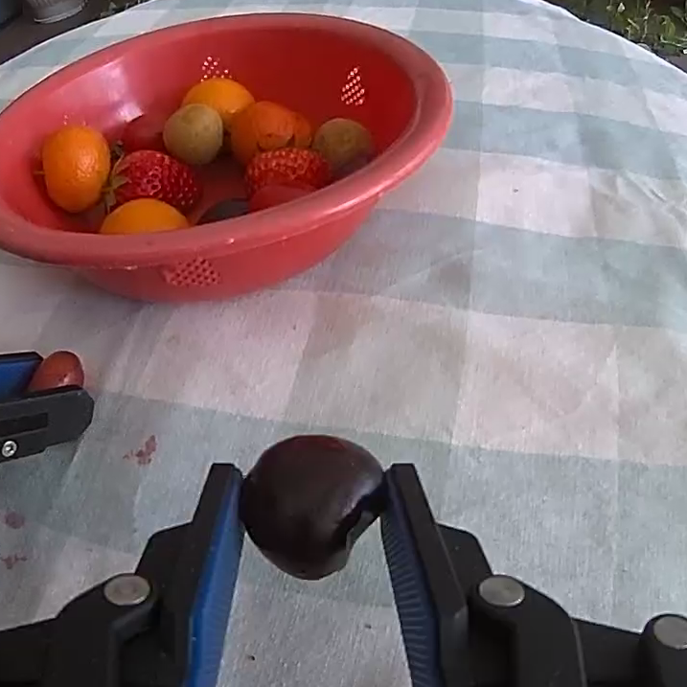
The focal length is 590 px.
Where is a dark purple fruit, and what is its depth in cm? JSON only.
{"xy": [315, 491], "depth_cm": 10.9}
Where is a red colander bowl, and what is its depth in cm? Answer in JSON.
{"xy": [326, 67], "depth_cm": 26.5}
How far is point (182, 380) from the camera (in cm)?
19.7
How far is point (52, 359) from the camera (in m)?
0.186
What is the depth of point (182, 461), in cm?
17.8
